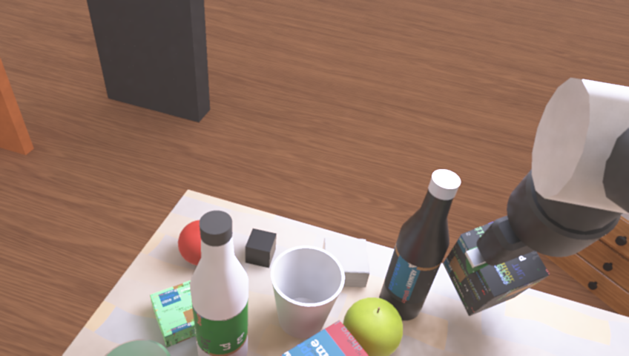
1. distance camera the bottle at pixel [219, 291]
approx. 47.2 cm
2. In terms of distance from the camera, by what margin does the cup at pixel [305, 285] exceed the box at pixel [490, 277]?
approx. 13.2 cm
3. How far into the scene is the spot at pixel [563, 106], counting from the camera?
approx. 32.3 cm
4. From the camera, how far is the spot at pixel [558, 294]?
approx. 157.0 cm
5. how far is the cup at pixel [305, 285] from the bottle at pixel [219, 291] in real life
approx. 19.2 cm
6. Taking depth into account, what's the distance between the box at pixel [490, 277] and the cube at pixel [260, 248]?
approx. 30.8 cm
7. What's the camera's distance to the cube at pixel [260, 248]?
approx. 67.2 cm
